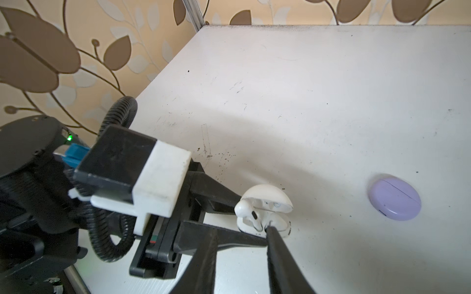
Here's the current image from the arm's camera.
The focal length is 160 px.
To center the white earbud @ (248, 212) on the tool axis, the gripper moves 0.8cm to the right and 2.4cm down.
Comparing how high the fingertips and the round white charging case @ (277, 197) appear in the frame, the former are lower.
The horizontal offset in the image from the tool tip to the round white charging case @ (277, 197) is 3.3cm to the right.
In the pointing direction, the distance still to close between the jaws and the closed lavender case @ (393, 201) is 9.2cm.
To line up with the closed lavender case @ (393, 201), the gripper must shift right.
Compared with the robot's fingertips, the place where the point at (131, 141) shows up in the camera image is higher.
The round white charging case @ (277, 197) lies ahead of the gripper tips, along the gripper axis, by 4.7cm.
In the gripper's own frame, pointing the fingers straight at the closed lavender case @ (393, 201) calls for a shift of 19.0cm to the right and 6.3cm down.
